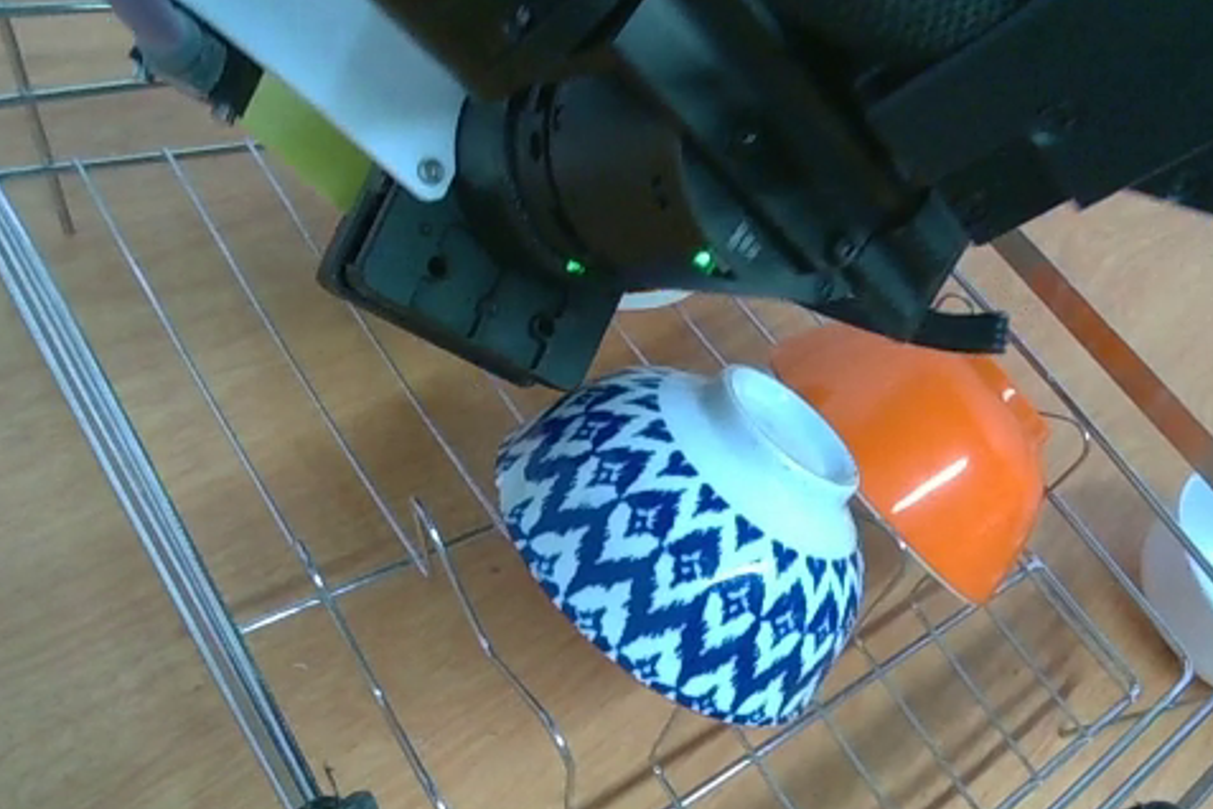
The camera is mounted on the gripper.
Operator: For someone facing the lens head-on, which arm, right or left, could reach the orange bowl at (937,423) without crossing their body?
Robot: left
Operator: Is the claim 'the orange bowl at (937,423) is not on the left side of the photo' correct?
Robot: yes
